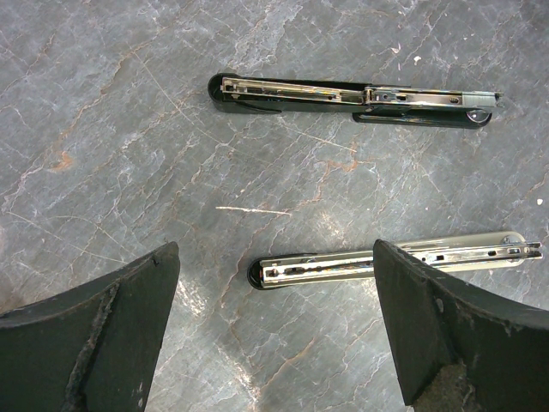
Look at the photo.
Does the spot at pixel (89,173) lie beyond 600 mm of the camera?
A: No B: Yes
A
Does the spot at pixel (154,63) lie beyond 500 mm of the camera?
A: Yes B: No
B
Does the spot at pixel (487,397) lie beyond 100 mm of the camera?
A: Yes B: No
B
